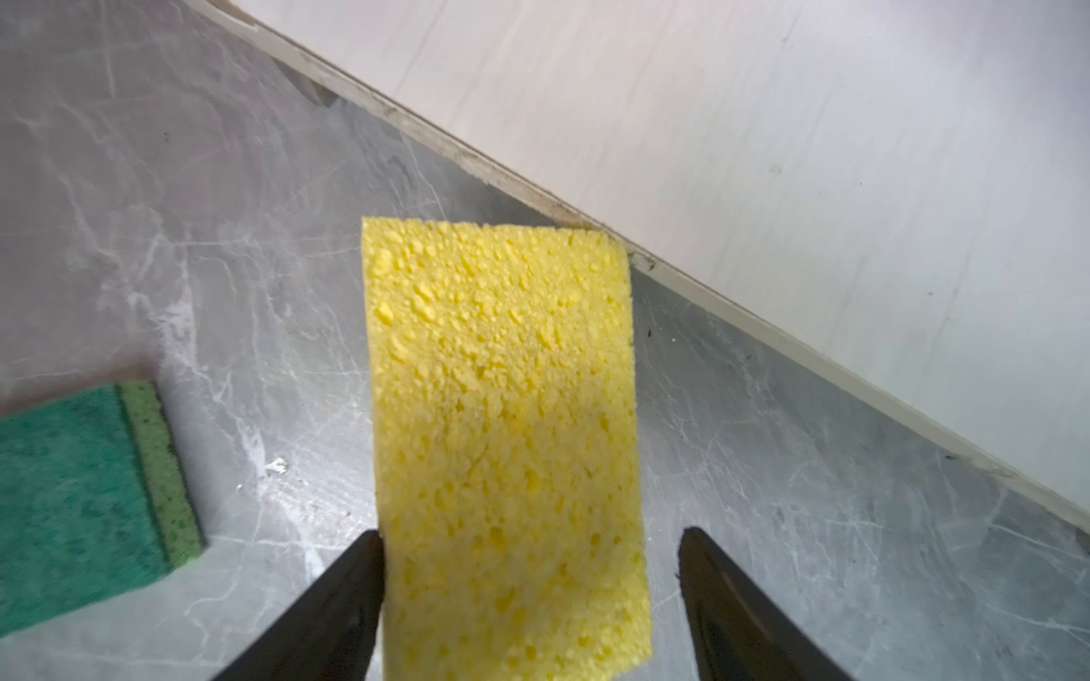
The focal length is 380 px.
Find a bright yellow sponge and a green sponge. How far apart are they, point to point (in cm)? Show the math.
Bright yellow sponge: at (497, 308), depth ≈ 10.8 cm
Green sponge: at (96, 514), depth ≈ 13.6 cm
Offset across the image ≈ 16.1 cm
Depth offset = 13.6 - 10.8 = 2.8 cm
Total distance = √(offset across the image² + depth offset²) = √(16.1² + 2.8²) = 16.3 cm
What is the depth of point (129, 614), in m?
0.153
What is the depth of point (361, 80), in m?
0.110
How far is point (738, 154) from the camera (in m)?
0.124
